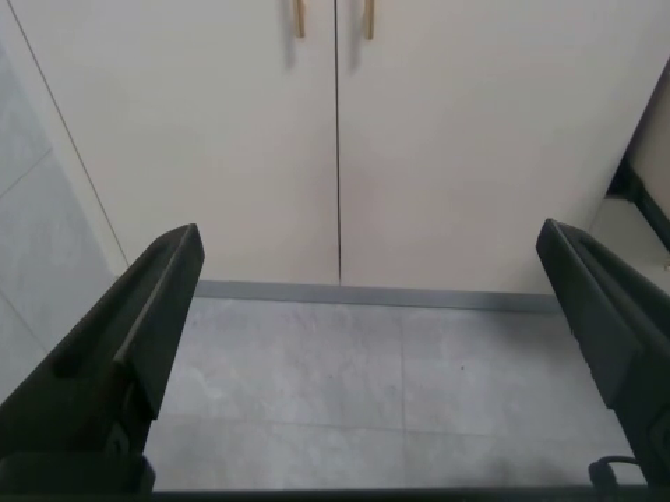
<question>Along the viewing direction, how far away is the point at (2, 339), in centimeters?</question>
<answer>61 centimeters.</answer>
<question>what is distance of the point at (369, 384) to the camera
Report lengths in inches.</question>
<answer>33 inches.</answer>
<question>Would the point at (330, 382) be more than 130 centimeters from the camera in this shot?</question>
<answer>Nope.</answer>
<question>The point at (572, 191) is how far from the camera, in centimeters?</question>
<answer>69 centimeters.</answer>
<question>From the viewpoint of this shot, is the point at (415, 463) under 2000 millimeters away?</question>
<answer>Yep.</answer>
